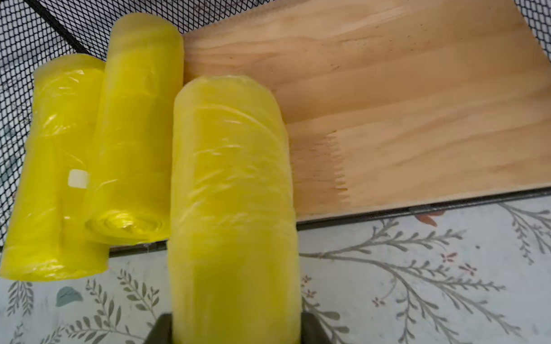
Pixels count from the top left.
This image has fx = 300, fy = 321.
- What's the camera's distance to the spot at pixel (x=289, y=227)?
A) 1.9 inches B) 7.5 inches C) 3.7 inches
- C) 3.7 inches
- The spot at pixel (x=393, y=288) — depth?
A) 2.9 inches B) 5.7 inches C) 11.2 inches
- B) 5.7 inches
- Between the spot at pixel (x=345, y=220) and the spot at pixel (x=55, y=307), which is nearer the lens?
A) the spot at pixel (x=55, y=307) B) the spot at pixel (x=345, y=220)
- B) the spot at pixel (x=345, y=220)
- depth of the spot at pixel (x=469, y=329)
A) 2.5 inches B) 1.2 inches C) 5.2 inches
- C) 5.2 inches
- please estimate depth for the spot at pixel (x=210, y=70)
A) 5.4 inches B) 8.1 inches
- B) 8.1 inches
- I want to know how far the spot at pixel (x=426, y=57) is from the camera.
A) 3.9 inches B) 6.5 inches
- B) 6.5 inches
